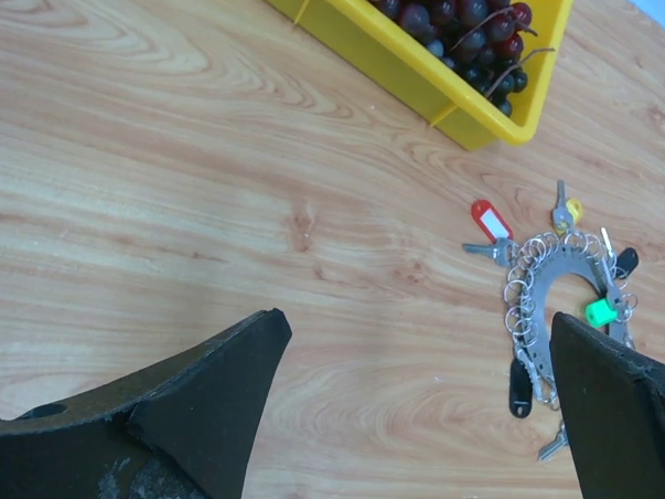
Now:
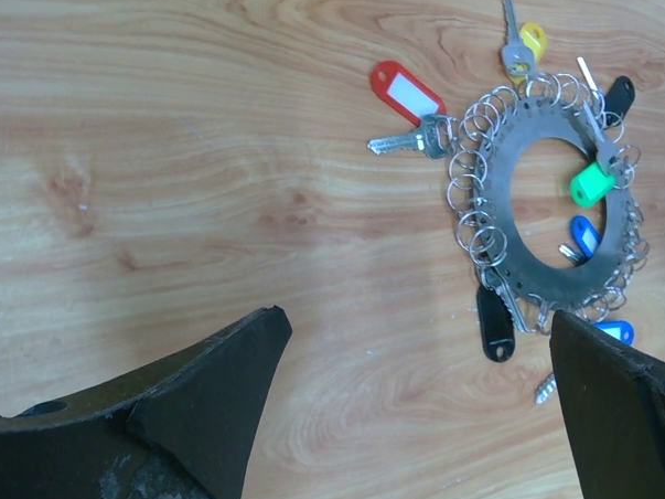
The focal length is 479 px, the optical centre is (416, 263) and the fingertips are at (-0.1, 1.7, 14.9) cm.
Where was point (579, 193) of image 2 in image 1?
[591, 316]
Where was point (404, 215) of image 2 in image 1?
[475, 296]
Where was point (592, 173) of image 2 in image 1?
[601, 305]
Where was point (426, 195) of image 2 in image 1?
[491, 288]
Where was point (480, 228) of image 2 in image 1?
[521, 319]
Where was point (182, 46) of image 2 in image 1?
[377, 164]
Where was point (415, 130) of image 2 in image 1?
[492, 245]
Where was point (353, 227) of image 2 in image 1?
[443, 294]
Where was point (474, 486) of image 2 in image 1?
out of view
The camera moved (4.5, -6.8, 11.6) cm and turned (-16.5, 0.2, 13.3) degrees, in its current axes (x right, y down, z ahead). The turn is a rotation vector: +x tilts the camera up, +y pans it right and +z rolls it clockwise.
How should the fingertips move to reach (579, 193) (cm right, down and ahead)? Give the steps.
Match in image 1: (591, 316)
Lens distortion: small
With the camera's turn undone = (591, 316) rotated by (16.5, -0.2, -13.3) degrees = (584, 135)
Disparity in y = 135 − 193 = -58 px
Pixels from centre = 135 − 263 = -128 px
Depth = (focal length × move down − pixels from centre × move ahead) ÷ disparity = (479 × (-6.8) − (-128) × 11.6) ÷ (-58) = (-3257.2 − (-1484.8)) ÷ (-58) = -1772.4 ÷ (-58) = 30.6 cm
Right of the camera = (x − centre x) × depth ÷ focal length = (579 − 416) × 30.6 ÷ 479 = 10.4 cm
Down from the camera = (y − centre y) × depth ÷ focal length = (193 − 263) × 30.6 ÷ 479 = -4.5 cm
From the fingertips = (right, down, depth) − fingertips = (10.4, -4.5, 30.6) − (-0.1, 1.7, 14.9) = (10.5, -6.2, 15.7) cm
Between the fingers? no
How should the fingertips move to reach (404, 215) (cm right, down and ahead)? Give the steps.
Match in image 1: (475, 296)
Lens distortion: small
With the camera's turn undone = (475, 296) rotated by (16.5, -0.2, -13.3) degrees = (465, 143)
Disparity in y = 143 − 215 = -72 px
Pixels from centre = 143 − 263 = -120 px
Depth = (focal length × move down − pixels from centre × move ahead) ÷ disparity = (479 × (-6.8) − (-120) × 11.6) ÷ (-72) = (-3257.2 − (-1392)) ÷ (-72) = -1865.2 ÷ (-72) = 25.9 cm
Right of the camera = (x − centre x) × depth ÷ focal length = (404 − 416) × 25.9 ÷ 479 = -0.6 cm
Down from the camera = (y − centre y) × depth ÷ focal length = (215 − 263) × 25.9 ÷ 479 = -2.6 cm
From the fingertips = (right, down, depth) − fingertips = (-0.6, -2.6, 25.9) − (-0.1, 1.7, 14.9) = (-0.5, -4.3, 11.0) cm
Between the fingers? no
